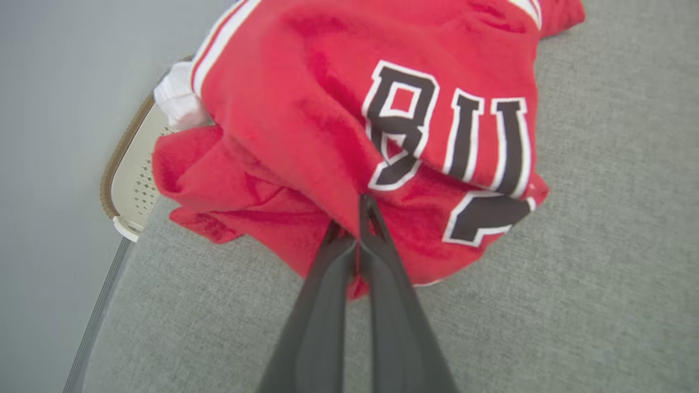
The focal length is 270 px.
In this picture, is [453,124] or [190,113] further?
[190,113]

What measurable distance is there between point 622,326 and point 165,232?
0.22m

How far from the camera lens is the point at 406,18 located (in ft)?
0.36

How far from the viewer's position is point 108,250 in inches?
16.41

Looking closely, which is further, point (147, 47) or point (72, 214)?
point (147, 47)

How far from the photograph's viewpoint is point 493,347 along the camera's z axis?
0.10 m

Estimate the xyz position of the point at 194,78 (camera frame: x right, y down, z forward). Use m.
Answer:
(-0.059, -0.042, 0.100)

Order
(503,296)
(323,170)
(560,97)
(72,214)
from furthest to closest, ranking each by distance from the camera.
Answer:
(72,214) → (560,97) → (503,296) → (323,170)

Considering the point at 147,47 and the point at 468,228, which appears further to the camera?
the point at 147,47

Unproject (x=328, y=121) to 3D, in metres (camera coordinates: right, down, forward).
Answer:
(-0.007, -0.022, 0.089)

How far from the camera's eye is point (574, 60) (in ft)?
0.45

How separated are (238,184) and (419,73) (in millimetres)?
84

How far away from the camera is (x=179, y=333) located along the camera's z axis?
0.422 ft

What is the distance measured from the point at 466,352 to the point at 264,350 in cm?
8.7

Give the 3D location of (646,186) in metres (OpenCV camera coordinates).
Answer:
(0.135, 0.000, 0.113)

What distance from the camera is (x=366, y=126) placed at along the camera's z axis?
95mm

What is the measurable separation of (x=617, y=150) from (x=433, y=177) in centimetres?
9.7

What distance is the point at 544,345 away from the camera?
0.10 m

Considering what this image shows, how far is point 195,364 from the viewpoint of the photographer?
12.3 centimetres

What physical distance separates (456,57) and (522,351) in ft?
0.40

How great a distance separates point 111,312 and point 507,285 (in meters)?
0.21

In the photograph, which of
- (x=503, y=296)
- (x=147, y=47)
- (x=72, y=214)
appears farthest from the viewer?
(x=147, y=47)

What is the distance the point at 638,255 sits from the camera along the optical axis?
0.11 metres
